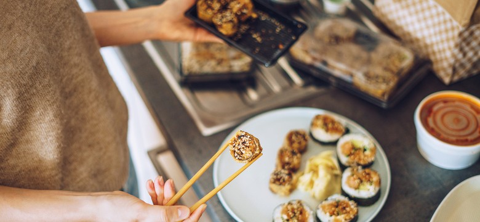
Between the maki sushi roll at [356, 150] and the black serving tray at [210, 74], the one that comes first in depth is the maki sushi roll.
Tip to tip, the black rectangular tray at [351, 89] measures about 8 inches.
Measured from the camera, the closer of the wooden chopstick at [223, 184] and the plastic takeout container at [358, 60] is the wooden chopstick.
Physically, the plastic takeout container at [358, 60] is about 8 inches in length.
A grasp on the maki sushi roll at [356, 150] requires a jaw opening of about 2 inches.
